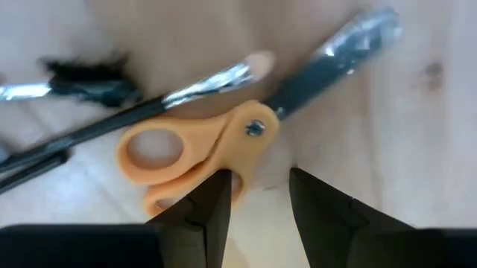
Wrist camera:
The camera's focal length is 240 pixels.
**Question:** to line up with the silver ferrule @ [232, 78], should the gripper go left or right?
**Answer:** Left.

**Question:** Judging by the photo, is the orange scissors left of the gripper fingertips or right of them?
**Answer:** Left.

**Question:** Up or down: which image direction moves the gripper away from the silver ferrule?
**Answer:** Down.

**Question:** up or down in the image to move the gripper away from the orange scissors?
**Answer:** Down.

